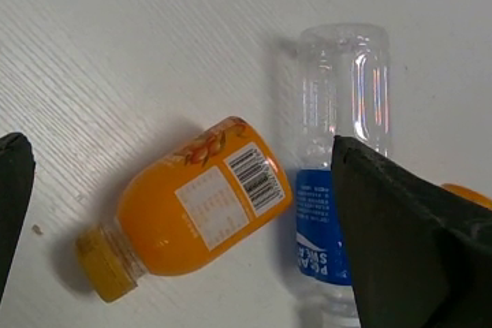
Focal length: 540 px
Would it be wrong to deny that the bottle at (207, 194) is to the left of the blue label at (323, 260), from the camera's perspective? -> yes
After a 90-degree clockwise rotation of the image, is the bottle at (207, 194) positioned below or above the blue label at (323, 260)? -> above
Reading the picture upward from its lower edge, which comes last, the bottle at (207, 194) or the blue label at (323, 260)? -> the bottle
